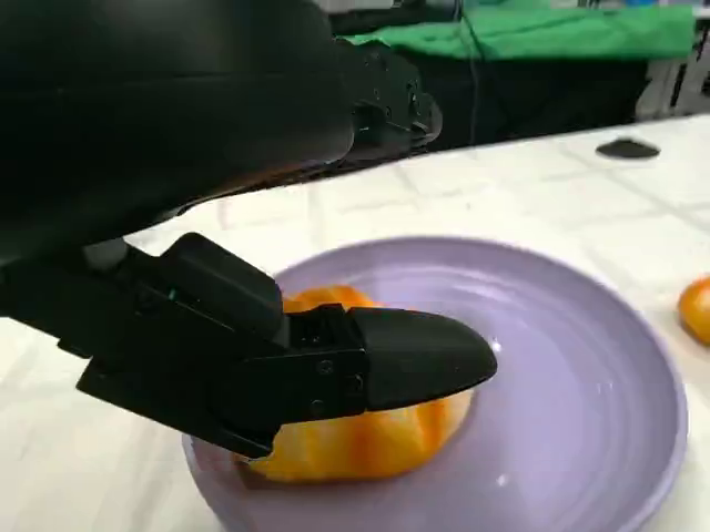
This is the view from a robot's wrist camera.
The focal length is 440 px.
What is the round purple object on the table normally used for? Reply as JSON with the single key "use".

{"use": "serving or holding food"}

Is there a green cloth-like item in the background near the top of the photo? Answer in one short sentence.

Yes, there is a green cloth-like item near the top of the photo.

Please compare the surface at 465,27 and the point at 366,438 and say which is nearer to the camera. Answer in a sentence.

It's the point at 366,438.

Please compare the surface at 39,334 and the surface at 620,406 and say which is nearer to the camera. Tell me briefly.

The surface at 620,406, it seems.

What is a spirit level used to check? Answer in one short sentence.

A spirit level is used to check whether a surface is perfectly horizontal or vertical.

Tell me how far into the scene the purple plate at 577,366 sits, measured from the camera. I need it in cm. A rough figure will do. Tell me briefly.

20 centimeters from the camera.

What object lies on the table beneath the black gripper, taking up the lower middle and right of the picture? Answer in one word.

Plate

Tell me the distance between the camera and the surface at 439,297. I need it in cm. A rough figure will do. Tell me briefly.

26 centimeters.

